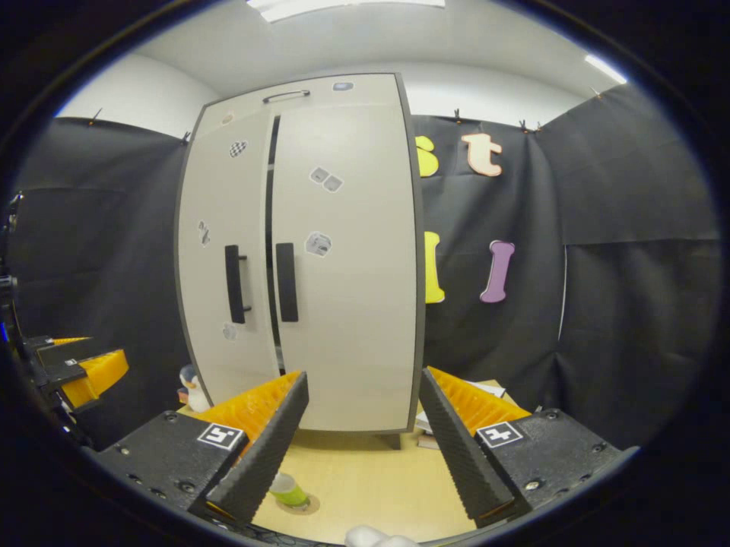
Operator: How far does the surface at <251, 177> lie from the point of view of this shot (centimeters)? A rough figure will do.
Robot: approximately 39 cm
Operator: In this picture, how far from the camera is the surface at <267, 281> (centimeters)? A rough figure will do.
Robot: approximately 41 cm
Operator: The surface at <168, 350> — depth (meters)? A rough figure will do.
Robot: approximately 0.85 m
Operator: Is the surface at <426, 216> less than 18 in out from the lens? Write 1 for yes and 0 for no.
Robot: 0
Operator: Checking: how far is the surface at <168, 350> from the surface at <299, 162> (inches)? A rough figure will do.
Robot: approximately 46 in
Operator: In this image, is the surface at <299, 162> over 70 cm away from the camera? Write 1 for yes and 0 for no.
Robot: 0
